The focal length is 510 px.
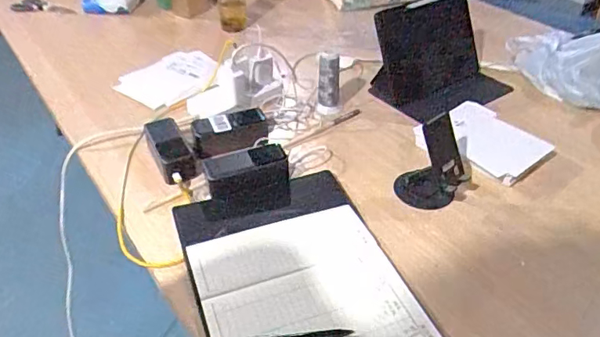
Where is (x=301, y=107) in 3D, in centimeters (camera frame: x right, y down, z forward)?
(0.4, -12.4, 103.2)

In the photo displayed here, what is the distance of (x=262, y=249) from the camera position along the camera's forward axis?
0.703 meters

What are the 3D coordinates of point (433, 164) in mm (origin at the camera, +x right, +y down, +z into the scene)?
(212, -6, 806)

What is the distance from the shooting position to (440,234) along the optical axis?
2.451ft

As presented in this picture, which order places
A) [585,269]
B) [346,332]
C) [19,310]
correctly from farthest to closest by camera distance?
[19,310], [585,269], [346,332]

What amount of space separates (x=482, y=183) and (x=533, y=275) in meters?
0.186

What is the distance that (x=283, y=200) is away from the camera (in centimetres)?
78.3

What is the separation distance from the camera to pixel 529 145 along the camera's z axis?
35.25 inches

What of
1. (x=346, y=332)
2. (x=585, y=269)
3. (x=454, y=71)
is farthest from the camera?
(x=454, y=71)

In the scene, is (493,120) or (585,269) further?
(493,120)

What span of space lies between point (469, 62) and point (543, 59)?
0.166 meters

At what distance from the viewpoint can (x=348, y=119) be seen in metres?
1.008

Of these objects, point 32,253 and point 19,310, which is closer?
point 19,310

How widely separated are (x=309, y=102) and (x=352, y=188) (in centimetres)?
25.7

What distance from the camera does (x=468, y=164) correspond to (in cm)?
85.4

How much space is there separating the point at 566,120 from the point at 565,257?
0.394 metres

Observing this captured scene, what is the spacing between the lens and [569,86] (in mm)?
1036

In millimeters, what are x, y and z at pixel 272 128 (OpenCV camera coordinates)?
(-51, -75, 959)

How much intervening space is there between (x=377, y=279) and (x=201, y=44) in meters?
0.957

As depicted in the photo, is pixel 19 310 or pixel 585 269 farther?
pixel 19 310

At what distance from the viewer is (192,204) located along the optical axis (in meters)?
0.784

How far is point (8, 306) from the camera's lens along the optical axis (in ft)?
6.030

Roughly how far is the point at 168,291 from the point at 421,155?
0.484 metres
